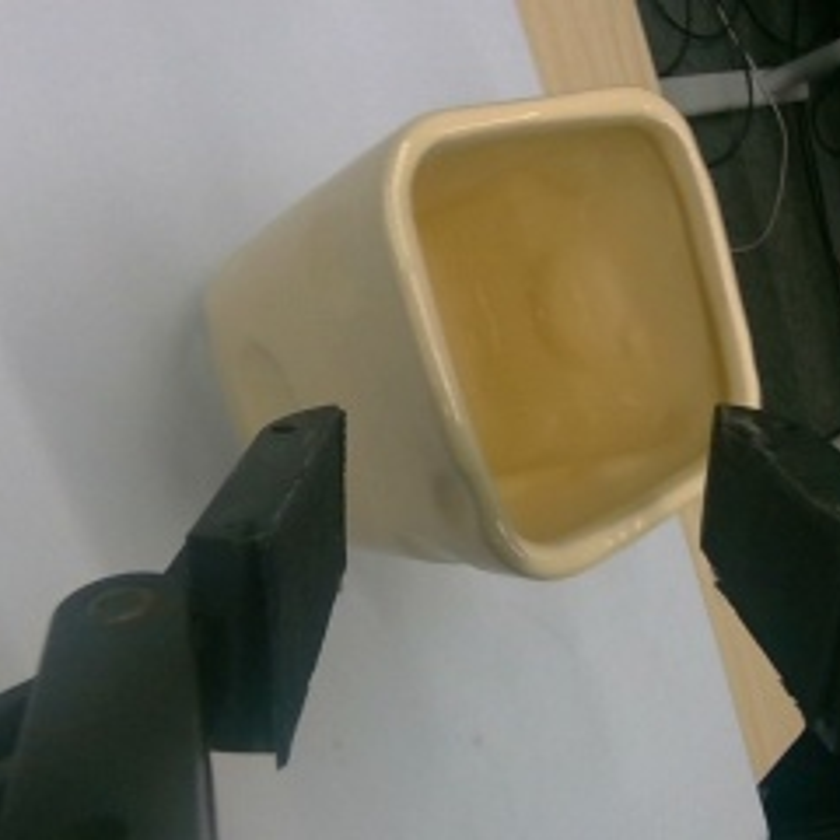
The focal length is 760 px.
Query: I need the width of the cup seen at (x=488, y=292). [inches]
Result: 3.0 in
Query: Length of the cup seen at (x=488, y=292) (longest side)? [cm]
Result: 11.9 cm
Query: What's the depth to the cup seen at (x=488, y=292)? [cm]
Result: 21.2 cm
